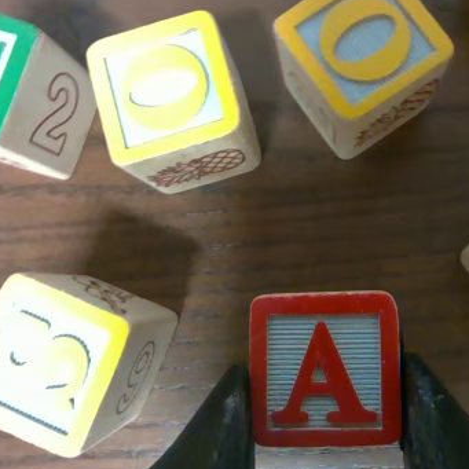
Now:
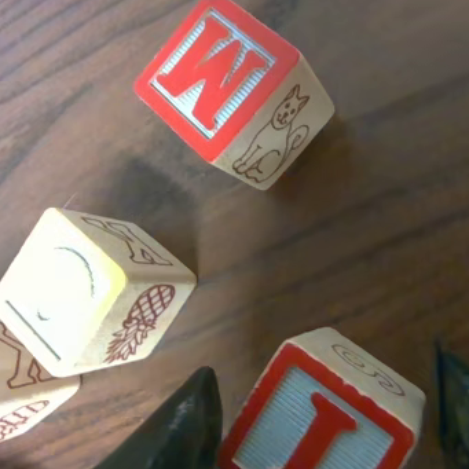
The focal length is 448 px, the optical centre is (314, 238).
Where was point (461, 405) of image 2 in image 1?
on the gripper
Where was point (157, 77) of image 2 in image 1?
out of view
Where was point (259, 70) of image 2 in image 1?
out of view
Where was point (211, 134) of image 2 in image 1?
out of view
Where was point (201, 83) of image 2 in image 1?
out of view
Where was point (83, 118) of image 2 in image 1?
out of view
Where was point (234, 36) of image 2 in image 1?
out of view
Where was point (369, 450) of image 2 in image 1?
out of view
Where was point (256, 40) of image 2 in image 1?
out of view
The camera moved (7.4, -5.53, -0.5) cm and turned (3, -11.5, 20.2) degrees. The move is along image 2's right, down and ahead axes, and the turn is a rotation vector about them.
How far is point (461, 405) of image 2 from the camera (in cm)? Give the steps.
Match in image 1: it moves with the camera, so can't triangulate
Depth ≈ 7.8 cm
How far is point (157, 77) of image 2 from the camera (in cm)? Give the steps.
Match in image 1: out of view, so can't triangulate
Depth ≈ 9.9 cm
